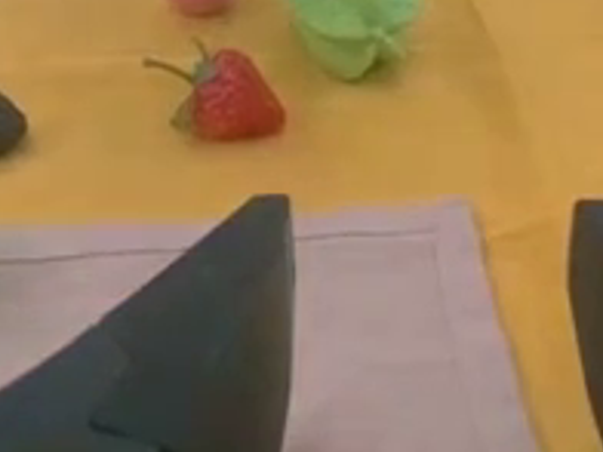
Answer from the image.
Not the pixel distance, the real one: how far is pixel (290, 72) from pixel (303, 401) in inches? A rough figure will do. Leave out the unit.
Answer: 6
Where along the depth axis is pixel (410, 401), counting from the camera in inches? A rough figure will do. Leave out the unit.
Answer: 11
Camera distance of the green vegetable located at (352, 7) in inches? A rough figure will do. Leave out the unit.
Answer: 15
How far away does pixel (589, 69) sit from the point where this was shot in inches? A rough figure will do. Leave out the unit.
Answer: 15
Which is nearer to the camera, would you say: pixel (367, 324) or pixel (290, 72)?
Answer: pixel (367, 324)
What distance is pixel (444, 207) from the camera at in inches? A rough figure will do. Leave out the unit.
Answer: 13
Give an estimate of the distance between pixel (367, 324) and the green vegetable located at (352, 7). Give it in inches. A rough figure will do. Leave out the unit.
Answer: 5
